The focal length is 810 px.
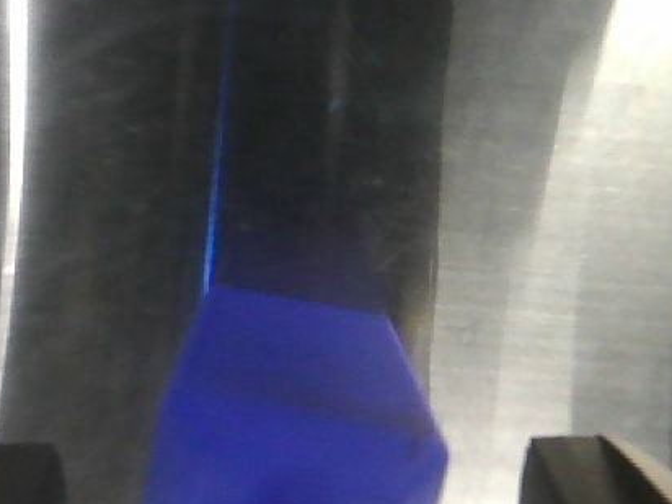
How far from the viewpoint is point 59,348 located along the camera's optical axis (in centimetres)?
18.9

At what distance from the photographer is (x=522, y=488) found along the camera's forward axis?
11.8 cm

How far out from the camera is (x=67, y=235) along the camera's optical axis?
0.605 feet

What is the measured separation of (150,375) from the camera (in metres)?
0.192

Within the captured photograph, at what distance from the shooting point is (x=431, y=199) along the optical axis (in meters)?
0.190

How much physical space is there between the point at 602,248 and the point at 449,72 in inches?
2.19

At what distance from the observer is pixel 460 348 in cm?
19.7

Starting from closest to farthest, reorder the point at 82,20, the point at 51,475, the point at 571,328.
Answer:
1. the point at 51,475
2. the point at 82,20
3. the point at 571,328

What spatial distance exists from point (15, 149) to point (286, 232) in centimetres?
6.4

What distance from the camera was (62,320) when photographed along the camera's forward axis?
0.188 m

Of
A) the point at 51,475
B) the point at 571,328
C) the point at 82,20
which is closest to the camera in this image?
the point at 51,475

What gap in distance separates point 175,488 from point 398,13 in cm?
11.8

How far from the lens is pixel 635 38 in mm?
188

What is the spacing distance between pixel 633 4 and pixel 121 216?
12.5cm

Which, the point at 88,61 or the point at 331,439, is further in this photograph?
the point at 88,61

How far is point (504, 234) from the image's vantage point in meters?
0.193

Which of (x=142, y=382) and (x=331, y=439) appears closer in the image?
(x=331, y=439)

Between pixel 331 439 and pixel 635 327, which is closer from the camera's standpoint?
pixel 331 439

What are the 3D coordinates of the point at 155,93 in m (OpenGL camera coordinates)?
(-0.041, 0.036, -0.181)

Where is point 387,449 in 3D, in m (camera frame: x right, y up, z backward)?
(0.007, -0.027, -0.111)

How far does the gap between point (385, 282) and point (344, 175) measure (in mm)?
28

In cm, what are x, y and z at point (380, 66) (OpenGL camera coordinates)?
(1.0, 4.2, -18.4)

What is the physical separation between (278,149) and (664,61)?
3.53 inches
